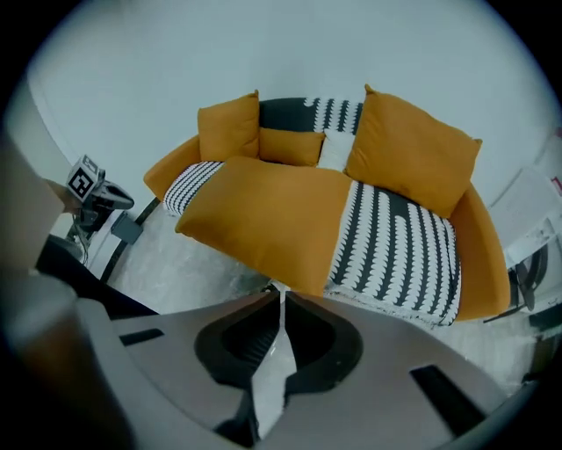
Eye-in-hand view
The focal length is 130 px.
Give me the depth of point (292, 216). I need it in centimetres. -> 30.2
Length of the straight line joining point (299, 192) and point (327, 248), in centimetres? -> 16.0
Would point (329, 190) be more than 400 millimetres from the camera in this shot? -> Nope
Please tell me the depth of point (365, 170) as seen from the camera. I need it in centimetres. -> 44.3
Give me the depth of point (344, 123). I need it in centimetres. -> 47.8
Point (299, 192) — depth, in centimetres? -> 34.3
